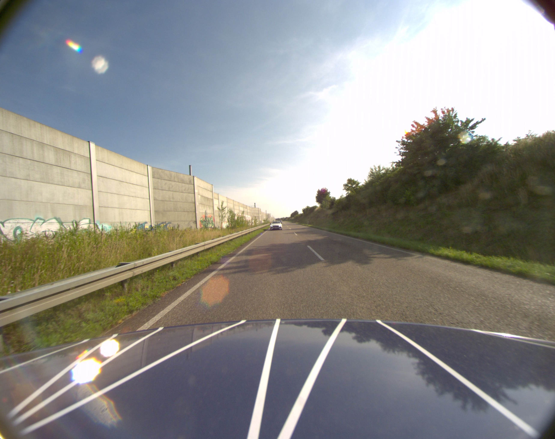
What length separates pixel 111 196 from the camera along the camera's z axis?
1349cm

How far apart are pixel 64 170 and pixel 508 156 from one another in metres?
27.1

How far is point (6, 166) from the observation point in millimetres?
8489

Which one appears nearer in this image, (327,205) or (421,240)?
(421,240)

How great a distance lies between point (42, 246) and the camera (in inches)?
221

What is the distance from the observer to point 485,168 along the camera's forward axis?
44.5 feet

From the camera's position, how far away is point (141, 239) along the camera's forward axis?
896 centimetres

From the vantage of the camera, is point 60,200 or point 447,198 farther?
point 447,198

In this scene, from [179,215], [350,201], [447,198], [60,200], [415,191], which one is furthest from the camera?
[350,201]

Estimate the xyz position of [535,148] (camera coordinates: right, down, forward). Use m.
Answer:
(15.20, -4.35, 11.55)

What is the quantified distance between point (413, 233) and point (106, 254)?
16.4 meters

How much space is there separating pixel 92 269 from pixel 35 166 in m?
8.21

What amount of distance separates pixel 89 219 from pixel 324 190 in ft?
210

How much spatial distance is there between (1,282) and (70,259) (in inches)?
65.9

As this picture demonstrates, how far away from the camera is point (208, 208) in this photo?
81.6 ft

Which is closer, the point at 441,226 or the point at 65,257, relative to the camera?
the point at 65,257

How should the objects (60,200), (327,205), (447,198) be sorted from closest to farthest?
(60,200) < (447,198) < (327,205)

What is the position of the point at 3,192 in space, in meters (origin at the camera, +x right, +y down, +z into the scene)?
(-11.82, -1.25, 8.37)

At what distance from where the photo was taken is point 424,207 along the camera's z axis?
601 inches

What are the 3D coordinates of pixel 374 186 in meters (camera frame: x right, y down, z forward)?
(12.43, -4.51, 25.25)

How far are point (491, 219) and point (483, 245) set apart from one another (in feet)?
6.99

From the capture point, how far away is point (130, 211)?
15.0 m

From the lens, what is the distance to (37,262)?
4929 millimetres
